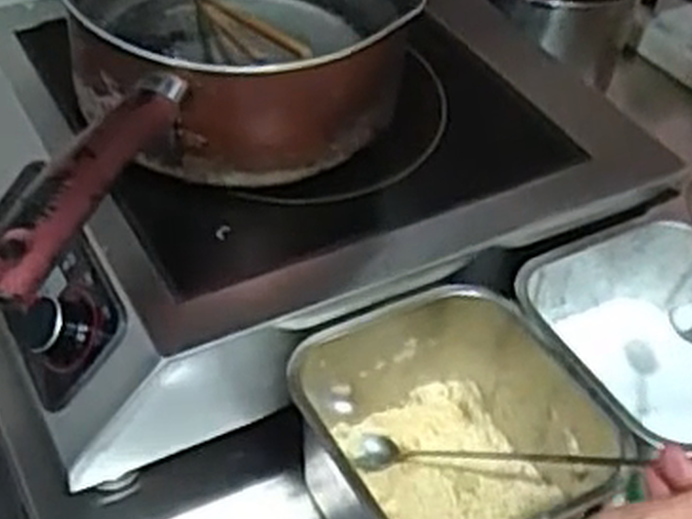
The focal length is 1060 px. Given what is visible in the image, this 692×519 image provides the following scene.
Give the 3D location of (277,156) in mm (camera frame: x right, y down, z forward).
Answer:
(-42, -64, 646)

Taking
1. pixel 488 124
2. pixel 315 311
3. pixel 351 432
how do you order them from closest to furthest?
pixel 315 311
pixel 351 432
pixel 488 124

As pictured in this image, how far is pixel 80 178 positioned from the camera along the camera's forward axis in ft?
1.616

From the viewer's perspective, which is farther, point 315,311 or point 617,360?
point 617,360

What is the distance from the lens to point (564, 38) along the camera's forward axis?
0.897m

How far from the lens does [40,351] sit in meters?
0.594

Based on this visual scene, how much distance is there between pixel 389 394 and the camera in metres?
0.678

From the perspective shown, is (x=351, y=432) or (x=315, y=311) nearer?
(x=315, y=311)

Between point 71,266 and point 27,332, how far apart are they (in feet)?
0.150

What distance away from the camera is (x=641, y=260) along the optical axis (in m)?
0.722

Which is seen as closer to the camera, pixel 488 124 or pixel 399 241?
pixel 399 241

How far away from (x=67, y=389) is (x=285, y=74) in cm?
21.7

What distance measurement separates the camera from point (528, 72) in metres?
0.838

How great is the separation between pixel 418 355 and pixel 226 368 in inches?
5.09

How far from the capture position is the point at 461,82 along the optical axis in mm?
829

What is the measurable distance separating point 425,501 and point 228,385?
0.465 ft

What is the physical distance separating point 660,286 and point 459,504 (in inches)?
8.13

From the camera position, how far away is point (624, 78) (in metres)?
1.014

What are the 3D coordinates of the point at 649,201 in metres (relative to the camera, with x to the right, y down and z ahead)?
(0.195, -0.039, 0.714)

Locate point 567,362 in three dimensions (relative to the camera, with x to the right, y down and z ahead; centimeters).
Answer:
(12.2, 5.6, 61.3)

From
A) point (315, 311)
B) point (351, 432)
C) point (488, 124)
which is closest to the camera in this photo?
point (315, 311)

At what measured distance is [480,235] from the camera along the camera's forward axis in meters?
0.653

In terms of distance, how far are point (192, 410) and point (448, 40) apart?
1.206 ft
